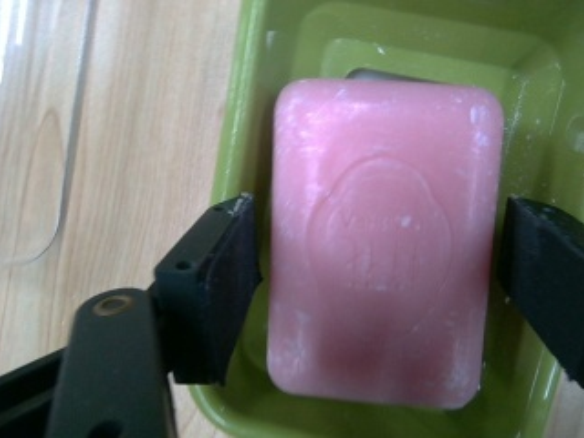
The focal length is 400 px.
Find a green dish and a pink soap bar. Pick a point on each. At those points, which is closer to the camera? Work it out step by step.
Green dish: pixel (553, 52), depth ≈ 10.5 cm
Pink soap bar: pixel (389, 145), depth ≈ 7.9 cm
Comparison: 7.9 < 10.5
Answer: pink soap bar
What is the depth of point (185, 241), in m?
0.075
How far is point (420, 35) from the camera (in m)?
0.113
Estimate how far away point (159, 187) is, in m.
0.137
